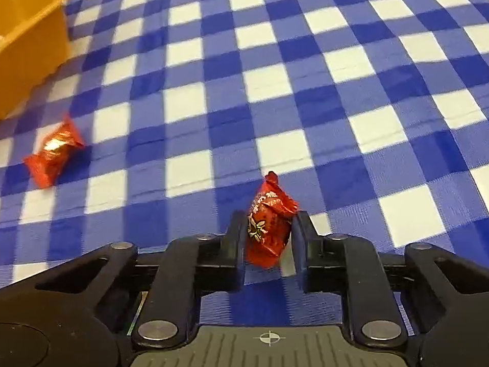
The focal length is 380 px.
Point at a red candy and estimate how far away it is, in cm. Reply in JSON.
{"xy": [268, 225], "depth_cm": 13.9}
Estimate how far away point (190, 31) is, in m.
0.298
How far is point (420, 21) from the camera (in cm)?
26.5
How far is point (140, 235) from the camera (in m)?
0.193
